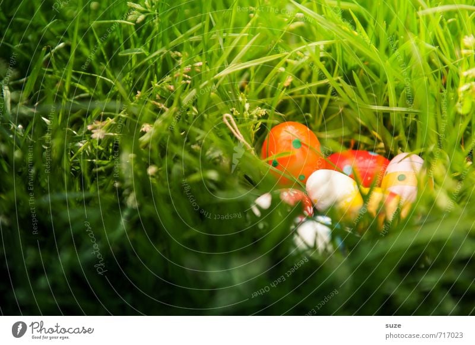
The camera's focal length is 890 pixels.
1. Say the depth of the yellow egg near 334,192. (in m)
0.659
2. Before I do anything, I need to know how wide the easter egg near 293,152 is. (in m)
0.040
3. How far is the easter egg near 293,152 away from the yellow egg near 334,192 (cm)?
4.7
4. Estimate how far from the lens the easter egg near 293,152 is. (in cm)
68.0
